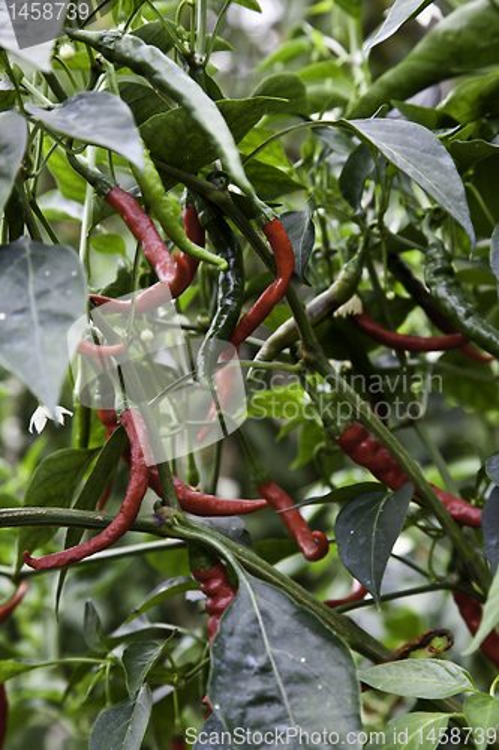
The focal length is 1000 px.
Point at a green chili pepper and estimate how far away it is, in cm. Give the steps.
Position in the image: (173, 89)
Edges: (68, 29), (256, 198)
Apparent size = √((256 − 68)² + (198 − 29)²) = 253 px
Actual size ≈ 10.5 cm
Depth = focal length × actual size ÷ apparent size = 1000 × 10.5 ÷ 253 = 41.5 cm
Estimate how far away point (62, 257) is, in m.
0.387
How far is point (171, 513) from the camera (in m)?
0.453
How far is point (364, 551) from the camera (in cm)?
48.9
